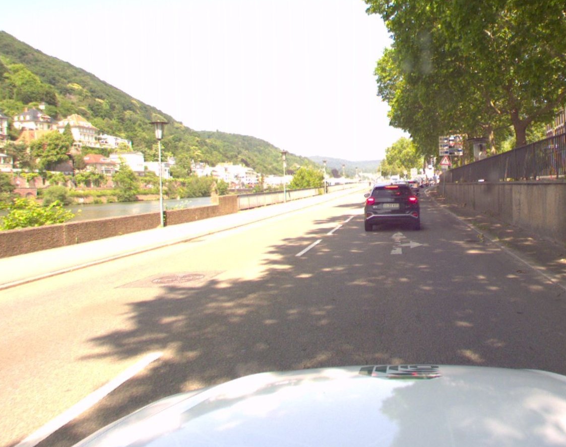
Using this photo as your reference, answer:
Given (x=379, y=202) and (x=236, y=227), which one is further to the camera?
(x=236, y=227)

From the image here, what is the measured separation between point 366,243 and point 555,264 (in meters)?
5.37

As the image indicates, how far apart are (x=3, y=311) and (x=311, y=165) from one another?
52881 millimetres

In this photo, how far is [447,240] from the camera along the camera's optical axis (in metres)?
11.9

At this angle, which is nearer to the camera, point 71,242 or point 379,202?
point 379,202

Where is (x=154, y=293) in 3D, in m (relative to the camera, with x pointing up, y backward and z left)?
(-0.97, -7.83, 1.75)

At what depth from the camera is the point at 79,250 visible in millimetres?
14446

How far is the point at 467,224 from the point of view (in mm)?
15547

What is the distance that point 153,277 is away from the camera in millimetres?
9534

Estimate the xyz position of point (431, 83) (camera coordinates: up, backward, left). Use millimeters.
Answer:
(7568, -25241, -8114)

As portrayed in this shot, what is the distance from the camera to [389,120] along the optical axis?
37.6 metres

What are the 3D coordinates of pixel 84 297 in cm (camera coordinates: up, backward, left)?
(-101, -801, 273)

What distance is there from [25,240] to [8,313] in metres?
7.68

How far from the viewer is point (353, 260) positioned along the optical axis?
9.59m

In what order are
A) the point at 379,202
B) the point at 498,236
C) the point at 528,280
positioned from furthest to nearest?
1. the point at 379,202
2. the point at 498,236
3. the point at 528,280

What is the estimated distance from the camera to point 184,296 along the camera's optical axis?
7375 mm

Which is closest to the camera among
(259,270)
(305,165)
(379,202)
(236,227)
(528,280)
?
(528,280)

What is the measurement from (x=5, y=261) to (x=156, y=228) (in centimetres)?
769

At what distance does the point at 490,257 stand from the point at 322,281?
3.64 meters

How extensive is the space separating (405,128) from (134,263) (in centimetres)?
3765

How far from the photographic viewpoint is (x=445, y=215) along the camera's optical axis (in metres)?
19.9

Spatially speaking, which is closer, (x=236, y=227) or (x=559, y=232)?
(x=559, y=232)

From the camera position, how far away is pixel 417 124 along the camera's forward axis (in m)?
38.6
